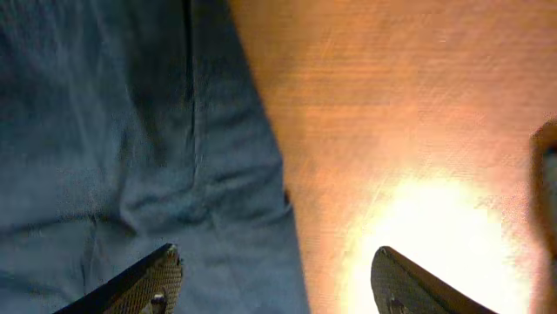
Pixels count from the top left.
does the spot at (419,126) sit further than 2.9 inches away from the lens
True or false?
True
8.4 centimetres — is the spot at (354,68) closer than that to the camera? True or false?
False
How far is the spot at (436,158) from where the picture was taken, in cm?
15.5 centimetres
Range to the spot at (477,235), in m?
0.166 metres
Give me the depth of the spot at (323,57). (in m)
0.146 metres
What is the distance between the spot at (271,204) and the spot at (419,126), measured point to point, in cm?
9.6 centimetres
